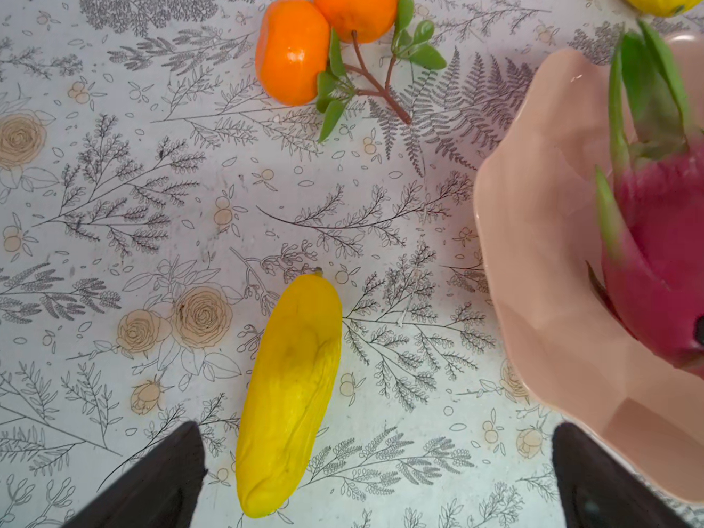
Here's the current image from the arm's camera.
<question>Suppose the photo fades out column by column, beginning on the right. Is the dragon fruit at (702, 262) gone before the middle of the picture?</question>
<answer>yes</answer>
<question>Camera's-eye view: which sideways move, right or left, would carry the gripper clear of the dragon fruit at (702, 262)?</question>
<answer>left</answer>
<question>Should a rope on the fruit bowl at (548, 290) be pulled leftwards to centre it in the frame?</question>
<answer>yes</answer>
